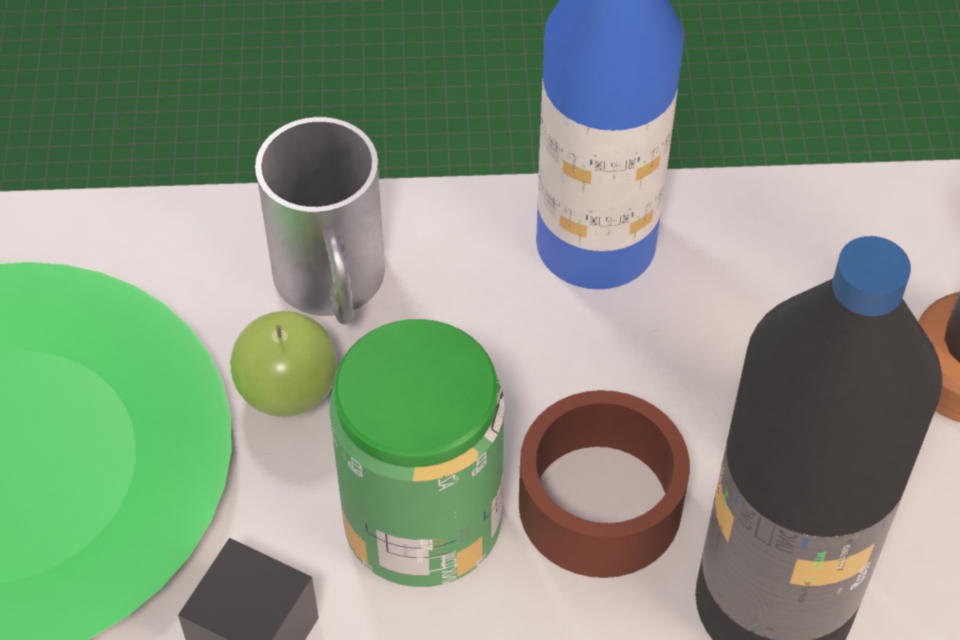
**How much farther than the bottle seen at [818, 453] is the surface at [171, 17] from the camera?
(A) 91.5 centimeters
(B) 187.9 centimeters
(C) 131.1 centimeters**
C

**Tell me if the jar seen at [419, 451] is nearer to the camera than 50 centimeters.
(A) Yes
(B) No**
B

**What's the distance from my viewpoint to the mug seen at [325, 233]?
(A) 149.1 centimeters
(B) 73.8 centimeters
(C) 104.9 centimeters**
C

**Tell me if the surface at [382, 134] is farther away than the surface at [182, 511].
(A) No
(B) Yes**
B

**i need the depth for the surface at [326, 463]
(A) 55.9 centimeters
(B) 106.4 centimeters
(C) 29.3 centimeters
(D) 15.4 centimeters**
B

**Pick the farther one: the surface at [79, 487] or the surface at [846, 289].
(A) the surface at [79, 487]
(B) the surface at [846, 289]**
A

